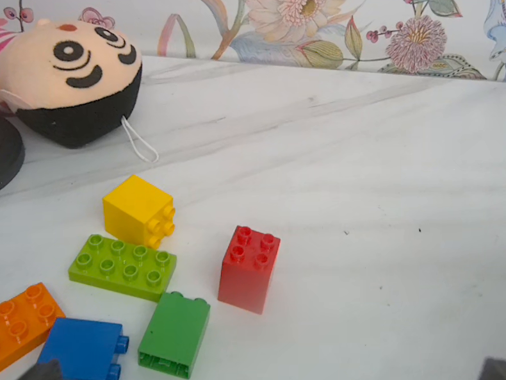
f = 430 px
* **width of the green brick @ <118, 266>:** 32 mm
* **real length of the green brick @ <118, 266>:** 63 mm
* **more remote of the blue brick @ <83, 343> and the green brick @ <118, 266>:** The green brick
